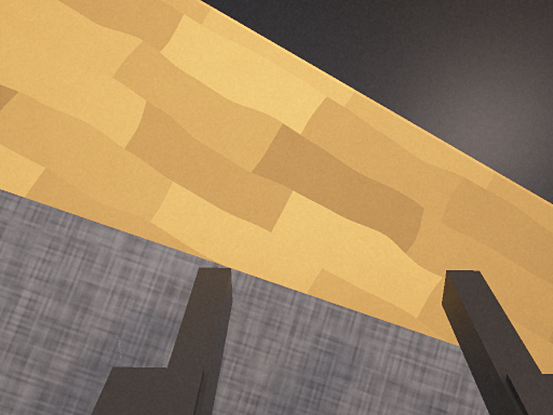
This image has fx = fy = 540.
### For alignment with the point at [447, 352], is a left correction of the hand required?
No.

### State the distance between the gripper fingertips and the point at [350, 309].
I estimate 2.1 centimeters.

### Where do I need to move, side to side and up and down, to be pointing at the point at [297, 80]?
The move is 1.2 centimeters to the left and 4.8 centimeters up.

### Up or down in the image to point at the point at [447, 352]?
Down, toward the point at [447, 352].

